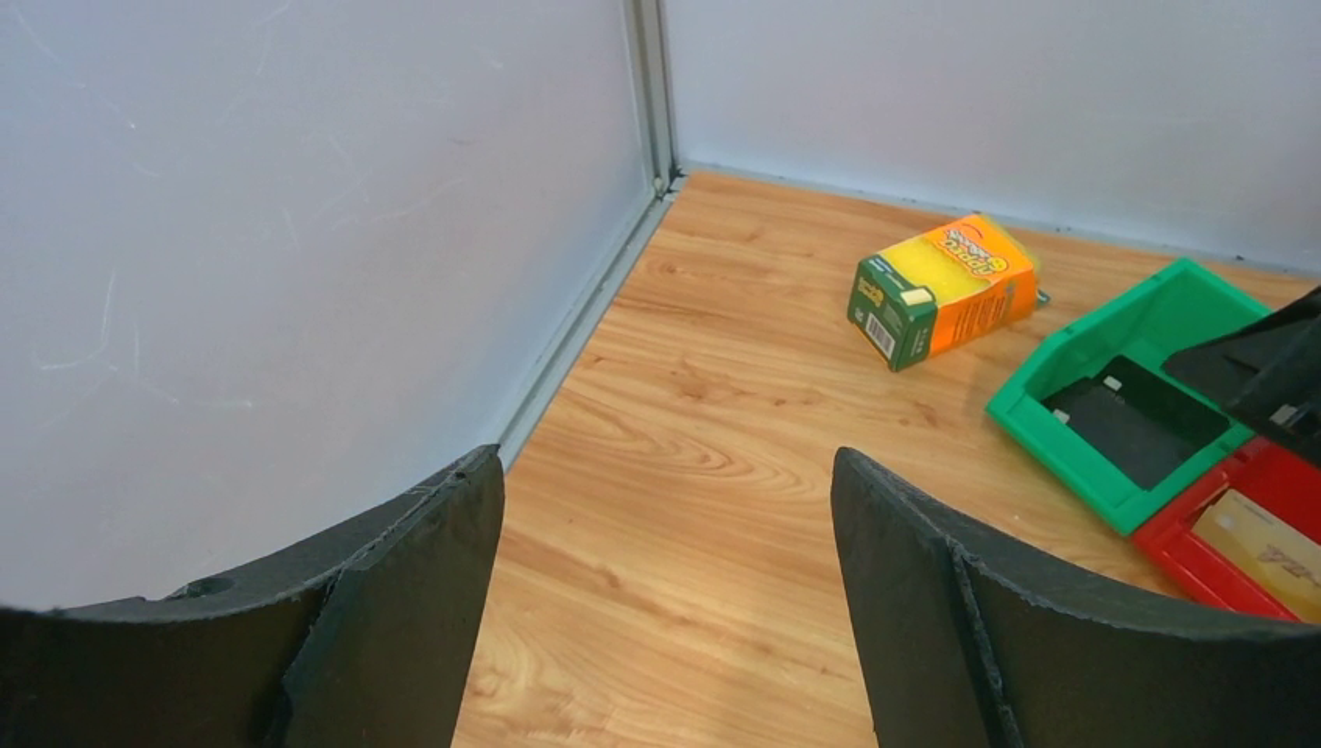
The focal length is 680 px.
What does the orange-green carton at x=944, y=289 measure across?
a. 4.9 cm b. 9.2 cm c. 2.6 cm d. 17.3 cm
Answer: b. 9.2 cm
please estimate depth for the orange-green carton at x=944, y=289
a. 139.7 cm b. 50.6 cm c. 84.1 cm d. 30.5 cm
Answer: b. 50.6 cm
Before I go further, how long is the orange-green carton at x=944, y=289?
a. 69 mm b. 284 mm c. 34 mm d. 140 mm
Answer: d. 140 mm
